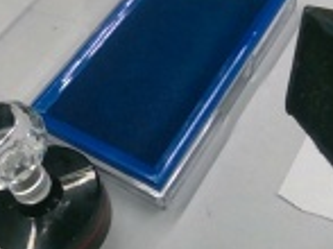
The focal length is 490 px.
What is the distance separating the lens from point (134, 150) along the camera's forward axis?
8.86 inches

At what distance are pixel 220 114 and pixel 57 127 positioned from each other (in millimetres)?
78

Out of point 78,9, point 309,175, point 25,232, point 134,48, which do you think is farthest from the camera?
point 78,9

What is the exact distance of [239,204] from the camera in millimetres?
220

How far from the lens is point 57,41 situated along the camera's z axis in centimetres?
29.1

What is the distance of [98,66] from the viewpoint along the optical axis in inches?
10.15

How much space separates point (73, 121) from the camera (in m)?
0.240

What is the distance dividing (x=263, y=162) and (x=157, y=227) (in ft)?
0.181

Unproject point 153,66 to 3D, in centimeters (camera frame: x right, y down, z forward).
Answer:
(-0.8, -3.0, 25.3)

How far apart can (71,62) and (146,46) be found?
0.041 metres

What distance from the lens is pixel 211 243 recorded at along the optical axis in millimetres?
213

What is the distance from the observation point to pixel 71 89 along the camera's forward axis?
0.824 feet

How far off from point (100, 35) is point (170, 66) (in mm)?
48

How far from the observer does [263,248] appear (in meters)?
0.209

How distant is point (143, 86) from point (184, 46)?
3.2 centimetres

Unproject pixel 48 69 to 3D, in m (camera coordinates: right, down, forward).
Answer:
(-0.070, -0.033, 0.284)

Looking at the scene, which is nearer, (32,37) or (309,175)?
(309,175)

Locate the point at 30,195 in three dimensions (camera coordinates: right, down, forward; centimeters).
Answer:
(-5.5, 2.9, 19.6)

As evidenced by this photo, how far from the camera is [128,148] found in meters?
0.226

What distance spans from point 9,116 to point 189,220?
0.298ft

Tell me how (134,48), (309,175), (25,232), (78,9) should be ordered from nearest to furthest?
1. (25,232)
2. (309,175)
3. (134,48)
4. (78,9)

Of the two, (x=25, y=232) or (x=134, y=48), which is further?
(x=134, y=48)

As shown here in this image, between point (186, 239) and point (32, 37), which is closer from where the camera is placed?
point (186, 239)
